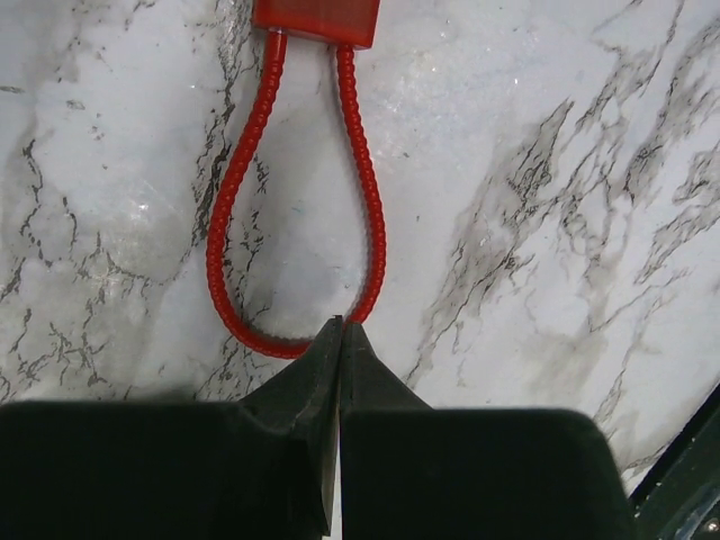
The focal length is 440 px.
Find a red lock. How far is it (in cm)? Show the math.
Location: (333, 21)
Edge pixels: (254, 24), (375, 24)
Apparent size = 375 - 254 = 121 px
Actual size ≈ 3.3 cm
Depth = focal length · actual size / apparent size = 440 · 3.3 / 121 = 12.0 cm
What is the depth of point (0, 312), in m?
0.134
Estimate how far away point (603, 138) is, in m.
0.179
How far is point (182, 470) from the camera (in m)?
0.030
